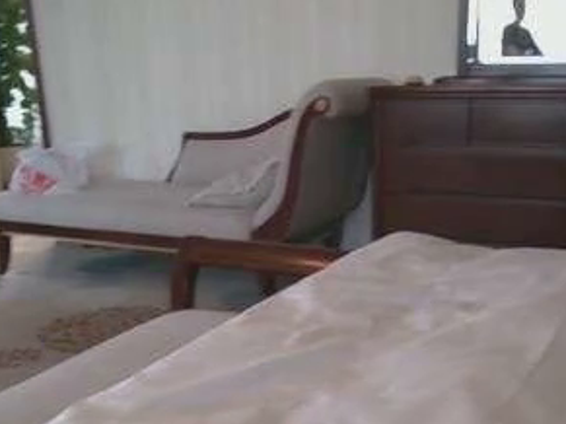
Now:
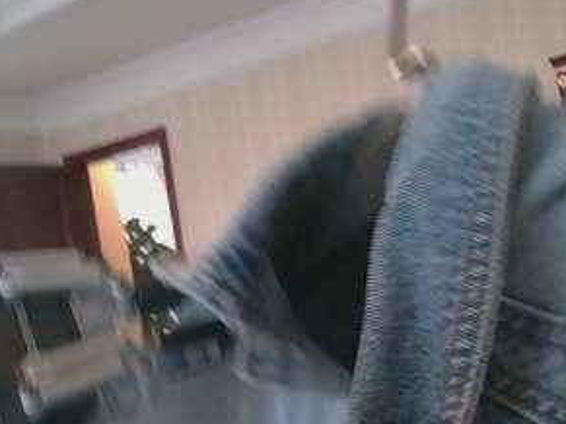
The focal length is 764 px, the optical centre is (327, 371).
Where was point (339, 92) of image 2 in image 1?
out of view
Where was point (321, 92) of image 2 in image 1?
out of view
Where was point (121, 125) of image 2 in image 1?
out of view
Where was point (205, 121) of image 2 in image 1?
out of view
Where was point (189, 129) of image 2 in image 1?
out of view
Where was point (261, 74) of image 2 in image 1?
out of view
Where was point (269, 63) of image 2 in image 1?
out of view
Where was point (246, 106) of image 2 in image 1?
out of view
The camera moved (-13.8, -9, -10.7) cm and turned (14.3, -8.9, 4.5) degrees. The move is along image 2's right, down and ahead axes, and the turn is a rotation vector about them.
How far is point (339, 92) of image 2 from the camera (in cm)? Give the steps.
Same point in image 1: out of view, so can't triangulate
Estimated depth ≈ 393.1 cm
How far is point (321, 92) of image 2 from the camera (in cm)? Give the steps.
Same point in image 1: out of view, so can't triangulate
Estimated depth ≈ 398.2 cm
